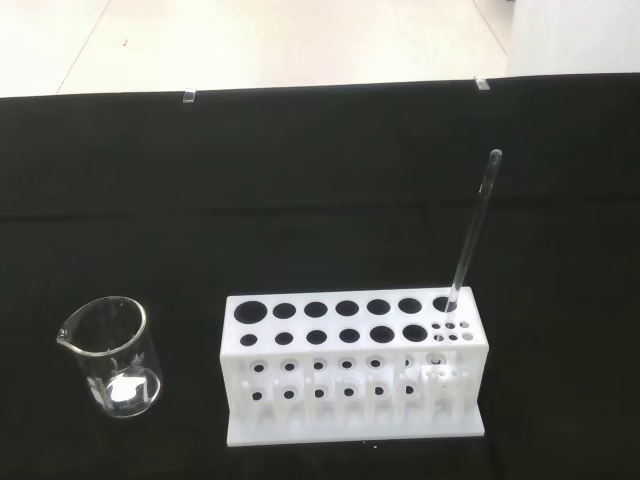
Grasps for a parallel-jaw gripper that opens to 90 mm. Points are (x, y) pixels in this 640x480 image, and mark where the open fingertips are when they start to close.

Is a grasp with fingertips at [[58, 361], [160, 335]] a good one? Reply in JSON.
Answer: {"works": true}

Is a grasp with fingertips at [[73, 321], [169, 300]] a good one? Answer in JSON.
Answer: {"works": false, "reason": "slips"}

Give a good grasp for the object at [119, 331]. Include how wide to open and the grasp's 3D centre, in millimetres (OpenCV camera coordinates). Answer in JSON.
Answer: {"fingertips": [[57, 367], [159, 326]], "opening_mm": 90, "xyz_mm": [-190, 94, 548]}

